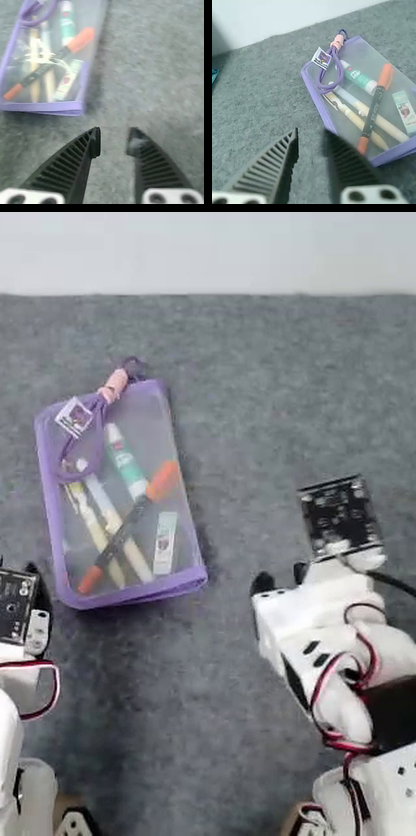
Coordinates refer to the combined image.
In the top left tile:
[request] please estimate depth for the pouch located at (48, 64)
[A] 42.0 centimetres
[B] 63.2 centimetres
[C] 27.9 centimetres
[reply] C
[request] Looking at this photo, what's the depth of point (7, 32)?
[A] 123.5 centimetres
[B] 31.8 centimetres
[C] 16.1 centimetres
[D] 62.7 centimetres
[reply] B
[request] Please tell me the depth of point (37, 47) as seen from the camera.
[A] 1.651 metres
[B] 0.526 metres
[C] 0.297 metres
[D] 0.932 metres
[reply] C
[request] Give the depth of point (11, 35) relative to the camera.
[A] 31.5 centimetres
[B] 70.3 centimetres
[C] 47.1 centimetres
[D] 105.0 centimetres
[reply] A
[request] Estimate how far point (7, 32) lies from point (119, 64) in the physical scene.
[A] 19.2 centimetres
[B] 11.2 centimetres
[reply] A
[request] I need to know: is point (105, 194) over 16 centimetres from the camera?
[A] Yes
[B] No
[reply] A
